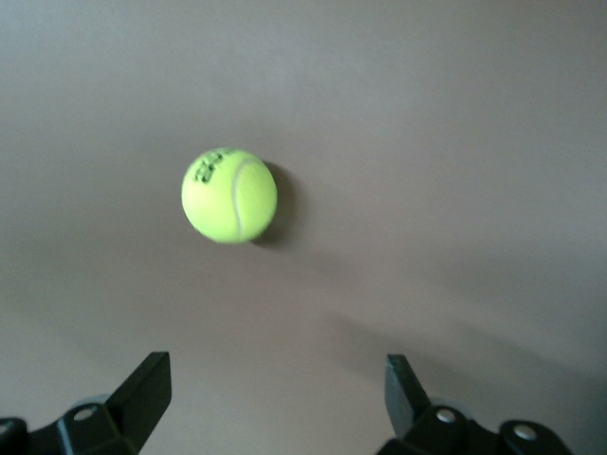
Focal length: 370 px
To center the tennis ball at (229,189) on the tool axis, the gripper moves 3.7 cm to the left and 7.7 cm up.
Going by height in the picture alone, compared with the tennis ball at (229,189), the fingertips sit lower.
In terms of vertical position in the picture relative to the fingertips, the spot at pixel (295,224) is further up.
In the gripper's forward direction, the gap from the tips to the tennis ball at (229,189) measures 7.8 cm.
